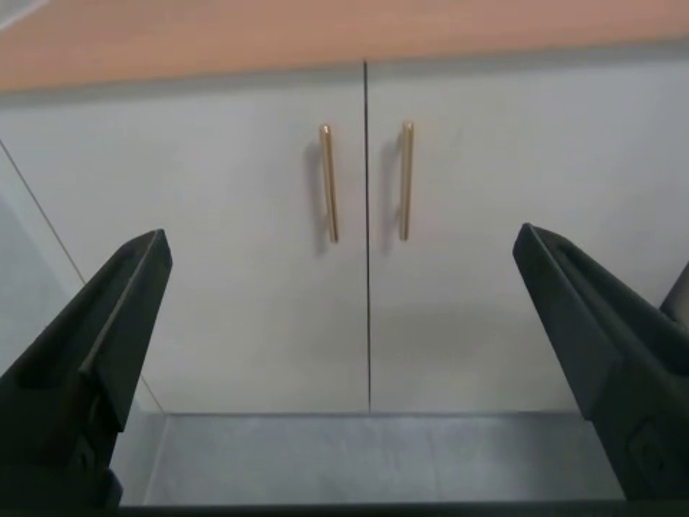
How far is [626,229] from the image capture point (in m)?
0.591

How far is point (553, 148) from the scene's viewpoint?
19.94 inches

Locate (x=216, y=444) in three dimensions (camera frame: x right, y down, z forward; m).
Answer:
(-0.285, 0.410, 1.002)

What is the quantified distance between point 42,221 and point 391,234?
17.66 inches

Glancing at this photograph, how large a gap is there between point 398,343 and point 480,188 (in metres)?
0.317

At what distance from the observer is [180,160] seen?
1.662ft

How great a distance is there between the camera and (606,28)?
0.426 metres

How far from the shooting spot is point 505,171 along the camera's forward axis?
0.526 metres

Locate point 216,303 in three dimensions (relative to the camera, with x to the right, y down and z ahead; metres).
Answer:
(-0.195, 0.068, 0.688)

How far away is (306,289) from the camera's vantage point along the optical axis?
26.24 inches

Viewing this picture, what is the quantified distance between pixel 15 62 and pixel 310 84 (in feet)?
0.994

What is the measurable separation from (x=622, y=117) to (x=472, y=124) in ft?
0.480

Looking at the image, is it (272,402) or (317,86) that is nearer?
(317,86)

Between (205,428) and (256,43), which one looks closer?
(256,43)

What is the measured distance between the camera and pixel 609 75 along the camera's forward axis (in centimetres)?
45.0

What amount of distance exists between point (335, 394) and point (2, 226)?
0.609 meters

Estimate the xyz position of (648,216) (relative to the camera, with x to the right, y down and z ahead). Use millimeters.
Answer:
(359, -50, 577)

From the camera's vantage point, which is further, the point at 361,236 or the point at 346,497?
the point at 346,497

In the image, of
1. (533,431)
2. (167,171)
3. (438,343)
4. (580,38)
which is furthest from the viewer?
(533,431)

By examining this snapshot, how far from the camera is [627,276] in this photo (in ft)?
2.129

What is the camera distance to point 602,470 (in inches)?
37.09

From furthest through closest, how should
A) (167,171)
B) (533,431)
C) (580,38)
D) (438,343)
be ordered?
(533,431) → (438,343) → (167,171) → (580,38)

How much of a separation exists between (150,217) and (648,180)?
58.1cm
